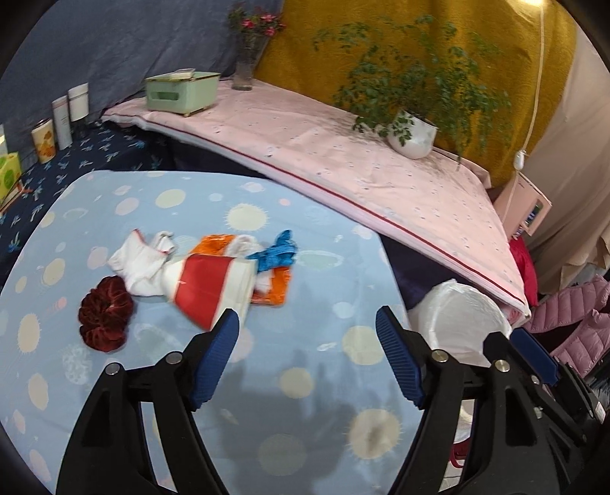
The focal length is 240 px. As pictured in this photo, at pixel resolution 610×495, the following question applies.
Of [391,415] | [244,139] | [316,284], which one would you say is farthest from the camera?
[244,139]

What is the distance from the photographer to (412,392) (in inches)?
2.57

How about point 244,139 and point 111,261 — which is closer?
point 111,261

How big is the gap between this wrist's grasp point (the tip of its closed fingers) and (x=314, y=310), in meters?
0.15

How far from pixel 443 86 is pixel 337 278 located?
0.64 metres

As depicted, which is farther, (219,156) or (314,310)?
(219,156)

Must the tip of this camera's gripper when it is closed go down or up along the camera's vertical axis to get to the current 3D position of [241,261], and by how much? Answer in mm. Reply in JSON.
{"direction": "up", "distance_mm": 21}

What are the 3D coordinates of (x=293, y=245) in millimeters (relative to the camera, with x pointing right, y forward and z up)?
(-15, 276, 3)

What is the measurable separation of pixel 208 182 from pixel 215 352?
37.0 centimetres

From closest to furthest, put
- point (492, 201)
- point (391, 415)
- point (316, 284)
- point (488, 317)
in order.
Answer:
point (391, 415) → point (316, 284) → point (488, 317) → point (492, 201)

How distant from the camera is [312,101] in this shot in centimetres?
88.8

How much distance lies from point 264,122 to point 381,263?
1.581 feet

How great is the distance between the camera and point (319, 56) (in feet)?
2.50

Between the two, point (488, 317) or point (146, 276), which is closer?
point (146, 276)

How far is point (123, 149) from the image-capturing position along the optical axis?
0.47 m

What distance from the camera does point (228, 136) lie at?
0.44 m

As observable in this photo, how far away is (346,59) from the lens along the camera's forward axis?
72.7 cm

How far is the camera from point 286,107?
0.72 meters

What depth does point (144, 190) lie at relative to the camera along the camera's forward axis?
0.34 metres

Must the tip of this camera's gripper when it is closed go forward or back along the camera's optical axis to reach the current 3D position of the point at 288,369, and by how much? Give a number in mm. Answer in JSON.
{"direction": "forward", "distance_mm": 84}

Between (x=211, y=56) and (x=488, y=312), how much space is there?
1336 mm

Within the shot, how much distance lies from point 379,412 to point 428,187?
54.2 centimetres

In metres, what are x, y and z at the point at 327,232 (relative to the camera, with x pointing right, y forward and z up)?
(0.034, 0.371, 0.024)

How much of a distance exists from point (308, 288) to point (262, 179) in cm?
24.8

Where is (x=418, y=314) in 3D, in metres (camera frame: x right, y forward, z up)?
(0.158, 0.294, -0.094)

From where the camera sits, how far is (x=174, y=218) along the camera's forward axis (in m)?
0.31

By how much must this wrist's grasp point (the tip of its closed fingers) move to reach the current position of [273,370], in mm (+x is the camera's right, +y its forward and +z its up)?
(-32, 81, -89)
